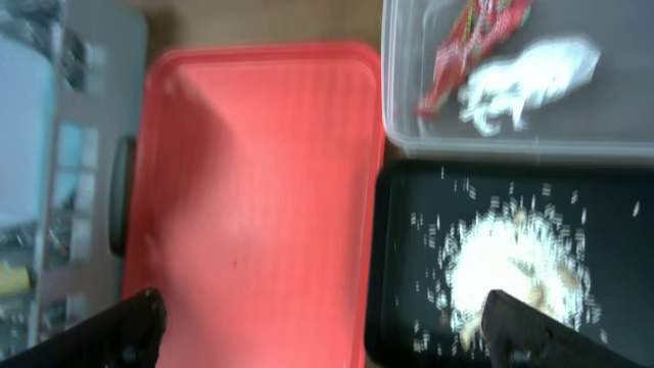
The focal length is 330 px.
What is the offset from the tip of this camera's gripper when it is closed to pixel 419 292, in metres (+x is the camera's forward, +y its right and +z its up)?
(0.218, 0.091, -0.069)

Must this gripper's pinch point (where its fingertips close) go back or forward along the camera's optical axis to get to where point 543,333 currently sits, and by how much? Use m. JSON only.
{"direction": "back", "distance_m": 0.025}

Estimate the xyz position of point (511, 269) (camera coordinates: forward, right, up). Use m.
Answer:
(0.285, 0.162, -0.075)

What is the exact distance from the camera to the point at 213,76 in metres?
0.39

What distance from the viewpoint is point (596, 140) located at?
0.28 meters

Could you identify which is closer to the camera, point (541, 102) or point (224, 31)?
point (541, 102)

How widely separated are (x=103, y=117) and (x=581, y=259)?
0.50 metres

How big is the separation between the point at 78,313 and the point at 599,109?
21.67 inches

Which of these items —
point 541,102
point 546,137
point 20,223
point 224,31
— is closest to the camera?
point 541,102

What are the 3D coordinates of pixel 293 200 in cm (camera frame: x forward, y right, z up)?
(35.6, -3.2, -1.9)

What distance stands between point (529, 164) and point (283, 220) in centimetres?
23.9

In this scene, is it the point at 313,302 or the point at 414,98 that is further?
the point at 313,302

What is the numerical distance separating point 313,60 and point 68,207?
0.999ft

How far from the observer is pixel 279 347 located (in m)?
0.35

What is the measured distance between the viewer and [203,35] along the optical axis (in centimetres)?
40.6

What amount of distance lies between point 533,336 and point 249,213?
1.061 feet

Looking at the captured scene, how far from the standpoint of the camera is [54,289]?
339 mm

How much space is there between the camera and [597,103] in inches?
10.98

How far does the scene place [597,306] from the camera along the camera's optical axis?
0.27 metres

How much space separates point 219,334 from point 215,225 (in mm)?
123

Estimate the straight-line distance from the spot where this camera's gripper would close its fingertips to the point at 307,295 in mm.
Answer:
264

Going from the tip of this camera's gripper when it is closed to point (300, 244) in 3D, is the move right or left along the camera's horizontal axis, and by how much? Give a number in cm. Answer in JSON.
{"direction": "left", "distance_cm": 2.4}

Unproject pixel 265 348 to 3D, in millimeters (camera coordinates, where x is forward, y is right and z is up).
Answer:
(354, -63, -177)

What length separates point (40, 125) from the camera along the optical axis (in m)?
0.33

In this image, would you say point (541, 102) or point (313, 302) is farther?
point (313, 302)

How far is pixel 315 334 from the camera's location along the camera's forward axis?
340 mm

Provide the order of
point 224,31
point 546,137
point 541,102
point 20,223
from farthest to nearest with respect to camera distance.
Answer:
point 224,31
point 20,223
point 546,137
point 541,102
